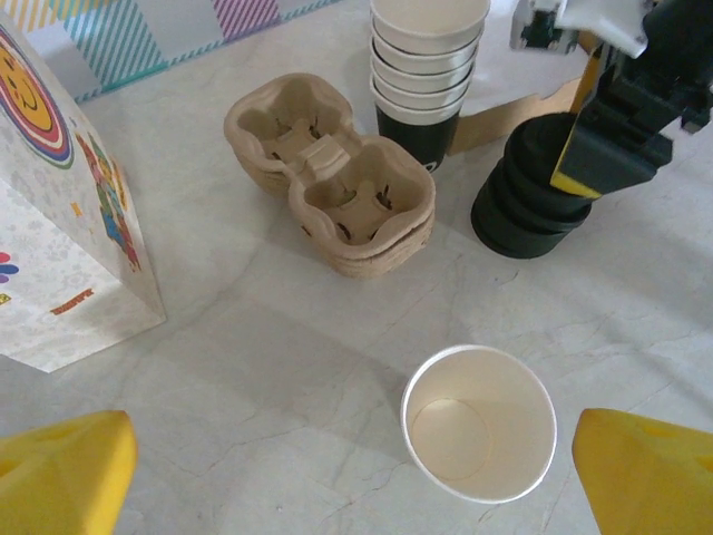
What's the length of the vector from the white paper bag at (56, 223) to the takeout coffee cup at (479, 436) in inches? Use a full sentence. Between the white paper bag at (56, 223) and the takeout coffee cup at (479, 436), the distance is 13.2 in.
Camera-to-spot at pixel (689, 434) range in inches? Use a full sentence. The z-distance from the camera to the spot at pixel (689, 434) is 3.0 in.
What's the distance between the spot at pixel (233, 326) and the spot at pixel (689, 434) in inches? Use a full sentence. The real-world distance between the spot at pixel (233, 326) and the spot at pixel (689, 434) is approximately 14.4 in.
